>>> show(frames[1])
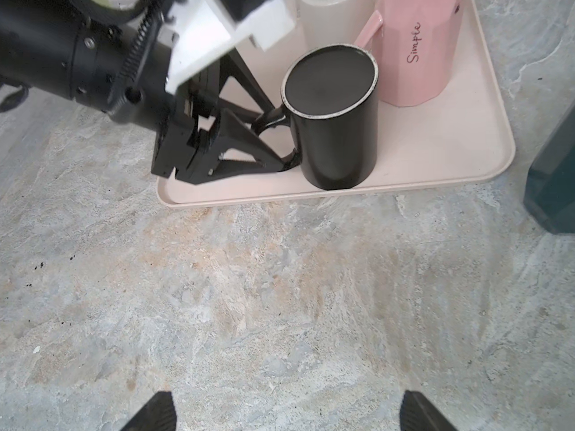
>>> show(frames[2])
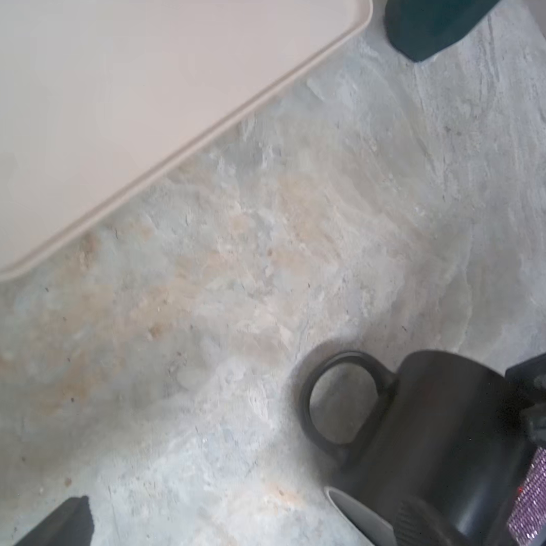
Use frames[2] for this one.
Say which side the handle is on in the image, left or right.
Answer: right
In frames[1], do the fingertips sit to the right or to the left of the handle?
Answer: left
